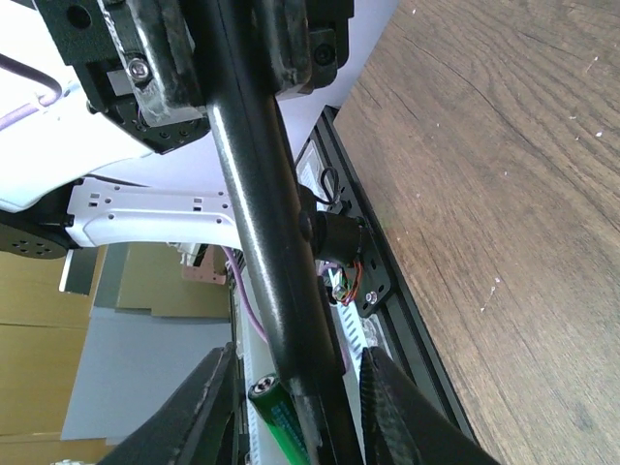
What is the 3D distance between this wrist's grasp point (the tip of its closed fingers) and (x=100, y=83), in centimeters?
12.3

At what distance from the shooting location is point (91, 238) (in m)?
0.376

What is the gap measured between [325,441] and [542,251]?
0.274 metres

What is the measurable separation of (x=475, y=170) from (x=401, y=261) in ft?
0.414

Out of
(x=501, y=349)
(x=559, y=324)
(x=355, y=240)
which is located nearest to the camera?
(x=559, y=324)

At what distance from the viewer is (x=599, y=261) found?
249mm

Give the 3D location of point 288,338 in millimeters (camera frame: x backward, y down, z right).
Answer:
(-72, 20, -4)

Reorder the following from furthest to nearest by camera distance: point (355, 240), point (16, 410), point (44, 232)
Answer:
point (16, 410) → point (355, 240) → point (44, 232)

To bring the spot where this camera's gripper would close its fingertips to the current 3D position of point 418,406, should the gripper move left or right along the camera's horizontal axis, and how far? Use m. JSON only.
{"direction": "right", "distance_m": 0.017}

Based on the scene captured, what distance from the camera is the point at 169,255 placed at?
3675mm

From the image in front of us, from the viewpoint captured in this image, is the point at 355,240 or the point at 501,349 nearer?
the point at 501,349

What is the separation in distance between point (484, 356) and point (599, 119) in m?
0.198

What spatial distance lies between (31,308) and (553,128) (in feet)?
12.463

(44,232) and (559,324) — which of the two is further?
(44,232)

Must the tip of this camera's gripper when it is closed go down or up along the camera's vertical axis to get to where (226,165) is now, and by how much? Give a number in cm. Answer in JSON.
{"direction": "up", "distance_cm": 4.7}

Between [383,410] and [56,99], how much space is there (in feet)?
0.966

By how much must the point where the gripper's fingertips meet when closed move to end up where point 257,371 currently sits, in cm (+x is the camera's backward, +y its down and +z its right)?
(-65.7, 24.3, -10.3)

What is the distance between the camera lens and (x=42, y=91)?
0.258m

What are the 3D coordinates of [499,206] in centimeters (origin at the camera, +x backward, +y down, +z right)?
(-32.5, -2.2, 16.5)

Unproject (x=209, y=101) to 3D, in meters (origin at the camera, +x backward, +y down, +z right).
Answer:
(-0.068, -0.024, -0.018)

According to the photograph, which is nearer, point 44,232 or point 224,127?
point 224,127

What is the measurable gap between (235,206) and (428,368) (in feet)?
1.131

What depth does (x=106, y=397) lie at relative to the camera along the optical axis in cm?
292.0

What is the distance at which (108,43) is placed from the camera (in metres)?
0.122

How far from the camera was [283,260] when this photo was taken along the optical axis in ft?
0.231

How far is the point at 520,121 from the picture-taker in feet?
1.055

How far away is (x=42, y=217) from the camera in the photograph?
35.4cm
